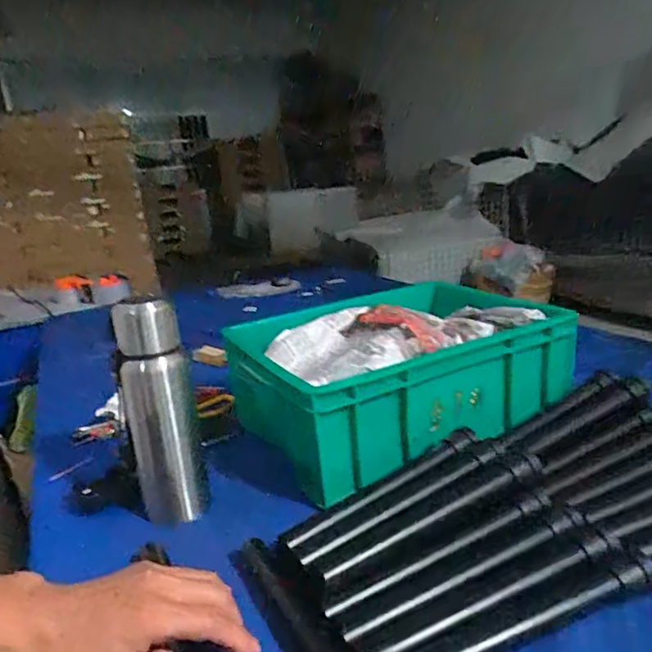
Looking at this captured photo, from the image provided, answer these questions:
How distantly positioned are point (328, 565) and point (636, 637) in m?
0.23

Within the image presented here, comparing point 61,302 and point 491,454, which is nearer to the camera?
point 491,454

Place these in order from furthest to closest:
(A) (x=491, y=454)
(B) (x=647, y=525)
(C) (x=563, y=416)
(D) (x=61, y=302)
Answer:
1. (D) (x=61, y=302)
2. (C) (x=563, y=416)
3. (A) (x=491, y=454)
4. (B) (x=647, y=525)

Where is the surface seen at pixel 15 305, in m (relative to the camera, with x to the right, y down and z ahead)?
(-0.959, -0.062, 1.652)

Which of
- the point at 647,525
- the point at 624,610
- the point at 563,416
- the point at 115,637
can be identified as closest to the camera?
the point at 115,637

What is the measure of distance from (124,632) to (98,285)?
144.0cm

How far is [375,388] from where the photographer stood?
1.847 feet

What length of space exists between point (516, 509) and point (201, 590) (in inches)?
11.80

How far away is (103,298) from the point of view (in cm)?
163.0

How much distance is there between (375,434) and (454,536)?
142 millimetres

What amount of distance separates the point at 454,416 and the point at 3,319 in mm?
1505

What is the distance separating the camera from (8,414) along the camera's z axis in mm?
1496

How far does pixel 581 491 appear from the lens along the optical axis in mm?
535

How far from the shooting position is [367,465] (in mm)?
590

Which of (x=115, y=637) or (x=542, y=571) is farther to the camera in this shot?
(x=542, y=571)

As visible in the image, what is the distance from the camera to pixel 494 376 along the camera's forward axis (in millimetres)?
650

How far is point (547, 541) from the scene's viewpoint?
0.47 metres

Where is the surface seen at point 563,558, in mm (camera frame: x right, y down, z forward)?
(201, 197, 454)

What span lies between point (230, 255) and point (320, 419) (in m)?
0.58

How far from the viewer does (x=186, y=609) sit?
361 millimetres

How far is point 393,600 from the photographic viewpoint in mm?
428

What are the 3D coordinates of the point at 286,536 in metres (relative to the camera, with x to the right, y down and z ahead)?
(-0.036, 0.191, 0.486)

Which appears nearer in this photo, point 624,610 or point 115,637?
point 115,637
